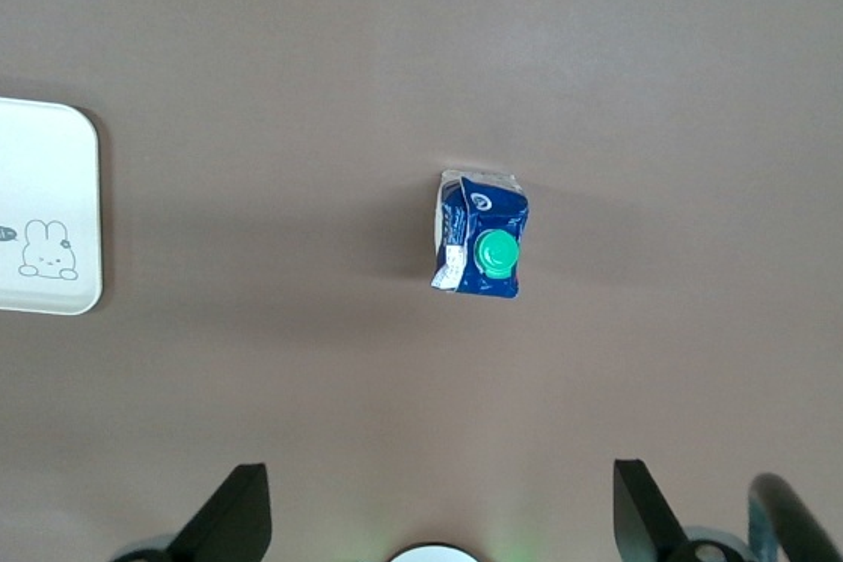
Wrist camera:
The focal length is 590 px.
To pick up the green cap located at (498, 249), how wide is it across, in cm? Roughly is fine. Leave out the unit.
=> 3
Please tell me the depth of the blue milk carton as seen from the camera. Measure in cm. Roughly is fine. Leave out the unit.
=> 44
